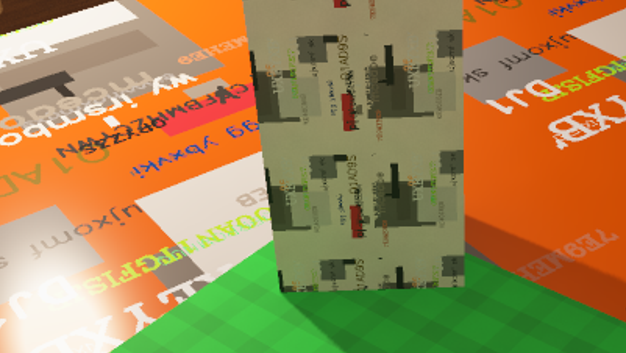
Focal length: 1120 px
what depth is the box seen at (359, 96) at

The box seen at (359, 96) sits 0.477 m from the camera.

Are the camera and the point at (264, 96) separated by more than 0.2 m? True or false?

true

Give me the range from the camera to the point at (400, 99).

The camera sees the point at (400, 99) at a depth of 0.477 m.

The point at (327, 158) is how far from the camera?

The camera depth at the point at (327, 158) is 0.495 m.

In this picture, how far from the camera is the point at (367, 28)?

The camera sees the point at (367, 28) at a depth of 0.460 m.

Give me the depth of the point at (261, 324).

Along the camera's viewing axis, the point at (261, 324) is 0.520 m out.

what depth is the point at (81, 156) at

From the lens, the point at (81, 156) is about 0.664 m away.

